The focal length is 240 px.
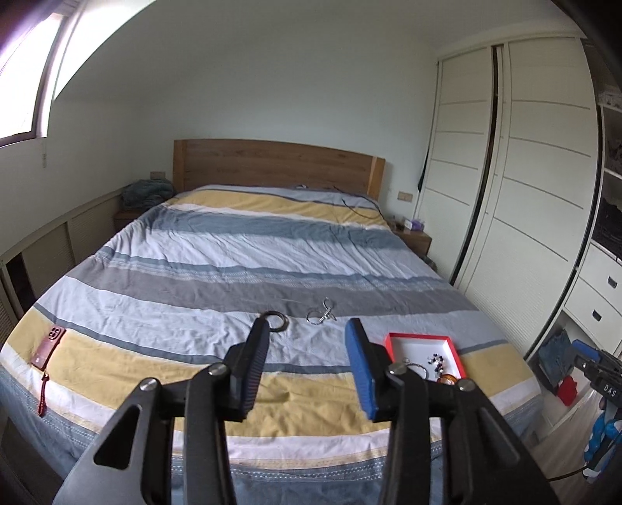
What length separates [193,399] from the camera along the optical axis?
0.064 m

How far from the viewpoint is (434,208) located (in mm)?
1920

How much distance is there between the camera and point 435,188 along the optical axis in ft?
6.221

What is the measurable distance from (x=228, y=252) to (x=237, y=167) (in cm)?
114.9

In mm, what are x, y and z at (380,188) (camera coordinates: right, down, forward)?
(682, -681, 2092)

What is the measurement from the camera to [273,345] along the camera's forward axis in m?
0.550

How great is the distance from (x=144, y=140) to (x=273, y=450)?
2354 millimetres

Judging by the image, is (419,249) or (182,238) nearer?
(182,238)

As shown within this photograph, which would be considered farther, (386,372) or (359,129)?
(359,129)

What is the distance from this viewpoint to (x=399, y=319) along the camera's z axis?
691mm

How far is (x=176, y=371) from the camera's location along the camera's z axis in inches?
16.42

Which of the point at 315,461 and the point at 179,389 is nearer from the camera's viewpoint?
the point at 179,389

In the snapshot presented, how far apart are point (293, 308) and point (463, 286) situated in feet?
4.922

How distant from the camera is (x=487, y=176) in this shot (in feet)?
4.231

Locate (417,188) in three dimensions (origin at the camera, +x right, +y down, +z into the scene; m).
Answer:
(1.091, -0.730, 2.128)

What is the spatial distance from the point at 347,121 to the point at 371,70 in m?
0.594

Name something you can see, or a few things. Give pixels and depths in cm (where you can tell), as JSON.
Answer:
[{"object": "silver chain", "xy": [325, 315]}, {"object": "dark bangle", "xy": [277, 321]}, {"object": "red box", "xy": [393, 337], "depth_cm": 59.4}, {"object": "red phone", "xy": [45, 347]}]

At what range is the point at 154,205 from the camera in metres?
1.559
